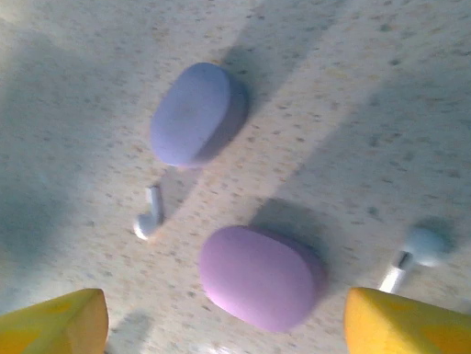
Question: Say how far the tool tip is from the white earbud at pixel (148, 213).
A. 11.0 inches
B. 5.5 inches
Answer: B

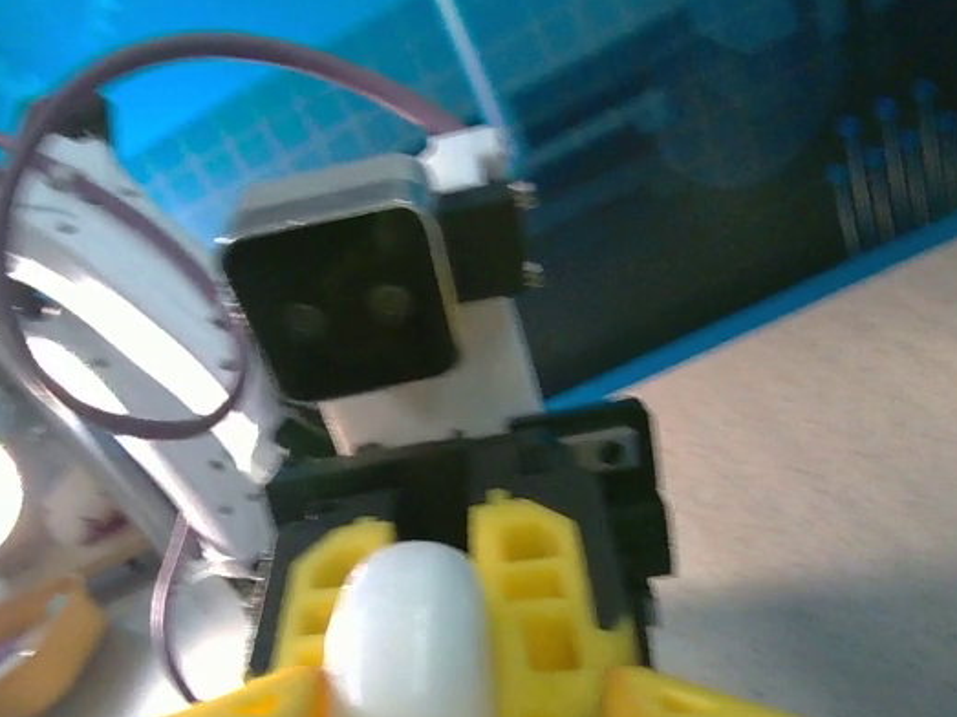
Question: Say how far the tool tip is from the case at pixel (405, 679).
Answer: 0.6 inches

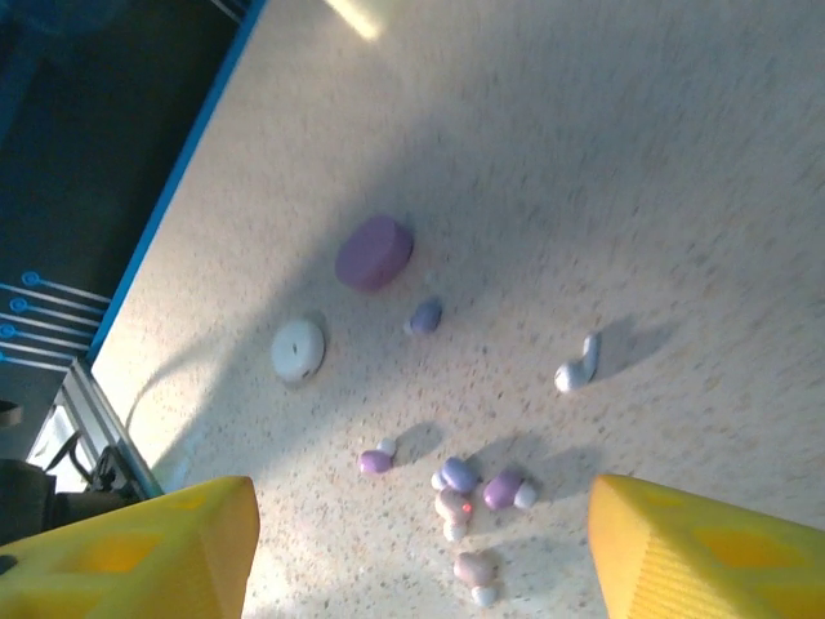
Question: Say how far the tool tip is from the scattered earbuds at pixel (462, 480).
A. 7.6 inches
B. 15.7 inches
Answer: A

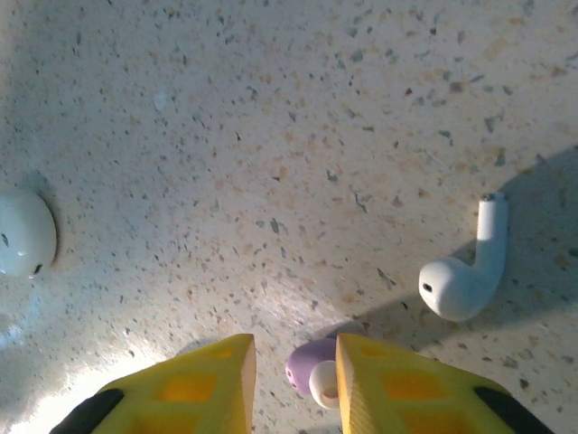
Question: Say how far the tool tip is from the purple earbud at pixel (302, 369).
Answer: 0.7 inches

